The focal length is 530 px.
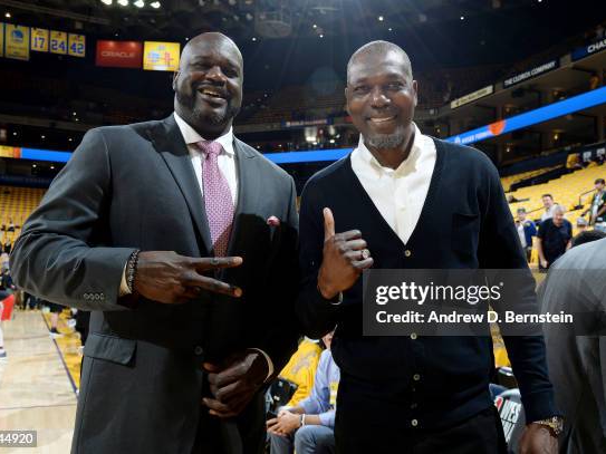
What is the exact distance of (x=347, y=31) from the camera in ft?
67.6

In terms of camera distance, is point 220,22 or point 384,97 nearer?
point 384,97

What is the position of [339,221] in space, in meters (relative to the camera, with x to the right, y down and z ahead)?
(0.10, -0.02, 1.49)

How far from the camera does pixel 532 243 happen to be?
8.25m

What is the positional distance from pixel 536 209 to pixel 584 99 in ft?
13.5

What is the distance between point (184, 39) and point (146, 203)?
22.6 m

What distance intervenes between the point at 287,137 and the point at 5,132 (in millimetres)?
12167

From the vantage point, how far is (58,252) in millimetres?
1201

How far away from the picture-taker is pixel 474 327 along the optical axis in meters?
1.44

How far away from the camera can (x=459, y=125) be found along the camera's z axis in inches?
843

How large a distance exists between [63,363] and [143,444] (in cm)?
738

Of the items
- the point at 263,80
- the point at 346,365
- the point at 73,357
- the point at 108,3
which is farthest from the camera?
the point at 263,80

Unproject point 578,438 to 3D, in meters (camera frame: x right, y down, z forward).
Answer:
(0.85, 0.65, 1.64)

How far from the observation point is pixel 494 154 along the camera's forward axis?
20.7 meters

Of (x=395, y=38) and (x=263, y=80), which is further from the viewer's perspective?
(x=263, y=80)

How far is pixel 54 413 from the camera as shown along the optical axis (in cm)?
532

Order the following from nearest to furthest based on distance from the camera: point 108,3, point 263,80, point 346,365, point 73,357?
point 346,365 < point 73,357 < point 108,3 < point 263,80

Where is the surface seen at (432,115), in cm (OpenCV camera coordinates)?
(502, -433, 2066)

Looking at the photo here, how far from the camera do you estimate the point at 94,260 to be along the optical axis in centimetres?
117

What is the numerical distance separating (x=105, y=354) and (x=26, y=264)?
0.93ft

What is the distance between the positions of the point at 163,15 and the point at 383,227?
18.8 metres

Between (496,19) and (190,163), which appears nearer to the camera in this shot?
(190,163)

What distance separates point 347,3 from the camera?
18.6 meters
